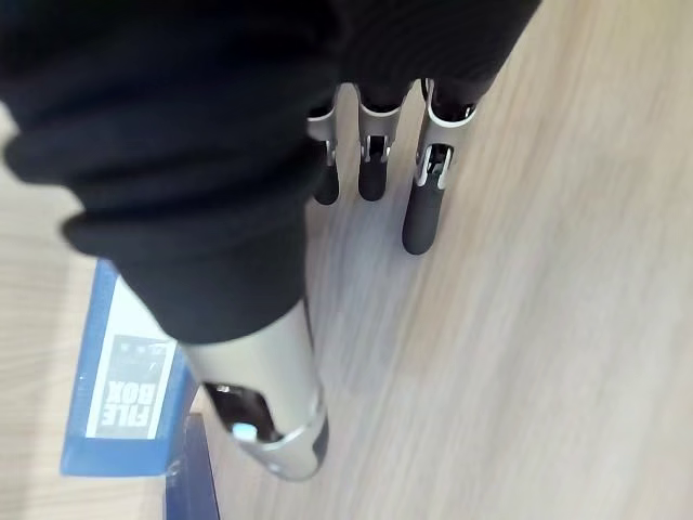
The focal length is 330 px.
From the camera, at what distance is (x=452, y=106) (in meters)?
0.095

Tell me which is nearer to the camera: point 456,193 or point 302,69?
point 302,69

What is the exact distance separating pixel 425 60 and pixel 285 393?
0.068 metres

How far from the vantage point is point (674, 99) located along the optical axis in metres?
0.093

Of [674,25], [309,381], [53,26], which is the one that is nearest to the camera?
[53,26]

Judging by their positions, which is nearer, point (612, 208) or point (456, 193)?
point (612, 208)

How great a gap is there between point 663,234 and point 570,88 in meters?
0.057

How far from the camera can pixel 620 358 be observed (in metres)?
0.098

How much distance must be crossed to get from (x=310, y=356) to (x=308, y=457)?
0.023 metres

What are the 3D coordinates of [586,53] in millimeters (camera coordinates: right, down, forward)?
(84, -73, 109)

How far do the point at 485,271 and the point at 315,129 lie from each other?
0.086 meters

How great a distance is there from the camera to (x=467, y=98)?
0.098 meters

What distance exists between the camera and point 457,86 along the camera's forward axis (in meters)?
0.089

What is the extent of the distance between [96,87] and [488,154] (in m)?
0.127

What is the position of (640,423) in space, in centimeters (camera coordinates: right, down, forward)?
(8.9, 4.4, 9.4)

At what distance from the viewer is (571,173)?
11.0cm

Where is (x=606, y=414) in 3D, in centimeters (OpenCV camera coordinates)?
(8.3, 4.3, 9.9)

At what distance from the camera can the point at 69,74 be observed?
38mm

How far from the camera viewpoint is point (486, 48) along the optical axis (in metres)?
0.067

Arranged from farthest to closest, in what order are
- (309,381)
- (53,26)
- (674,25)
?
(674,25) → (309,381) → (53,26)

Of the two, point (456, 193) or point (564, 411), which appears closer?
point (564, 411)

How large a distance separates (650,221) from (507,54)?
0.224ft

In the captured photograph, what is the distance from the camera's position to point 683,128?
0.302 feet
